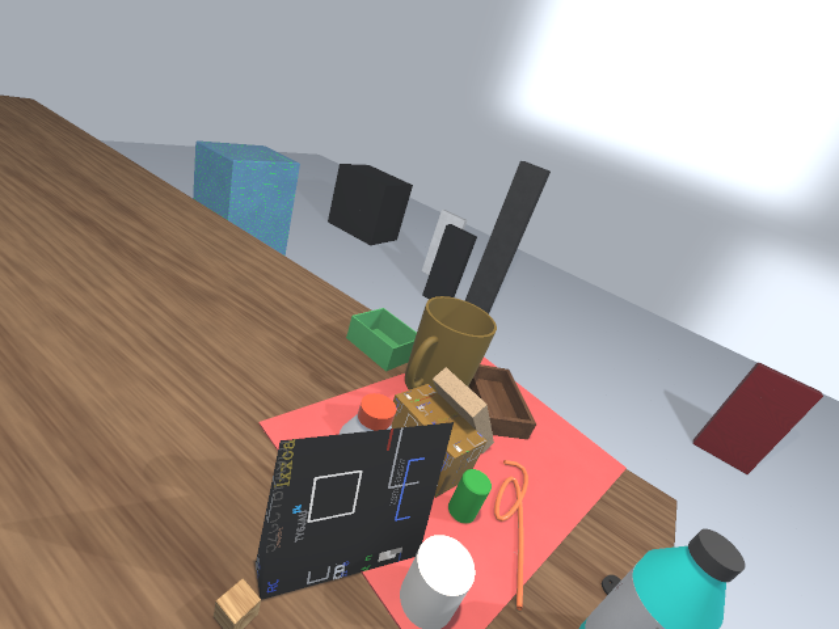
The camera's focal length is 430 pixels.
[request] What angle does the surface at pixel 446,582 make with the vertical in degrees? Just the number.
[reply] 90
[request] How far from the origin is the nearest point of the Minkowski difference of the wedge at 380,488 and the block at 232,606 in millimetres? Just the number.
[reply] 6
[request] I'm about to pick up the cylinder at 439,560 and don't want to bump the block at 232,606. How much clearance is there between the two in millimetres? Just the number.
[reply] 110
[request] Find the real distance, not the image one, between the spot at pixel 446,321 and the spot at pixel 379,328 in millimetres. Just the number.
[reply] 136
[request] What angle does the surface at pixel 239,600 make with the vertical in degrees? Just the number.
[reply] 90
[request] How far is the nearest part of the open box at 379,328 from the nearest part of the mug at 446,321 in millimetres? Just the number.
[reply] 12
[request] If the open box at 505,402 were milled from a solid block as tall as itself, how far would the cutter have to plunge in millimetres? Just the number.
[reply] 23
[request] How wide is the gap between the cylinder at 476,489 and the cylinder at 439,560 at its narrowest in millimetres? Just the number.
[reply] 60
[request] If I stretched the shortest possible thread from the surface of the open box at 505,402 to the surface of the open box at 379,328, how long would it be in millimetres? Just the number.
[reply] 76
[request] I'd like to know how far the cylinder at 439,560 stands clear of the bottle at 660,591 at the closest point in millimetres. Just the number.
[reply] 112
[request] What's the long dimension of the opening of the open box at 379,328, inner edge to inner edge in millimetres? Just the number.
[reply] 86
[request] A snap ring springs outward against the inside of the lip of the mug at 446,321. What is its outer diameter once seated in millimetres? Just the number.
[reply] 91
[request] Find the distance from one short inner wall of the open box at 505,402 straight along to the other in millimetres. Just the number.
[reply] 105
